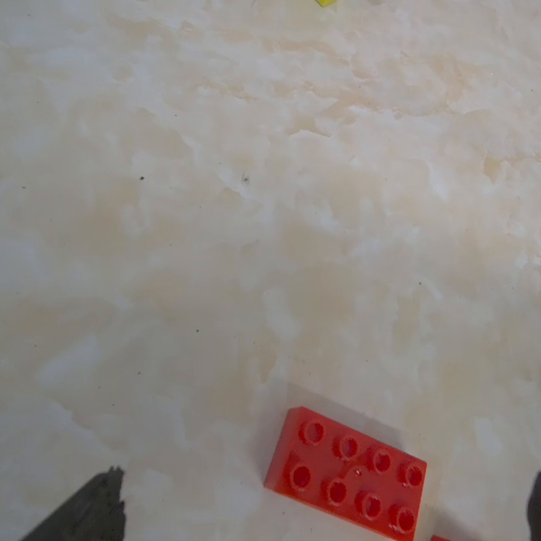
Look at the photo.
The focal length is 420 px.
What's the depth to the red lego brick seen at 335,469? Tell me briefly. The red lego brick seen at 335,469 is at a depth of 0.174 m.
How long do you think the red lego brick seen at 335,469 is? Tell me briefly. The estimated length of the red lego brick seen at 335,469 is 0.067 m.
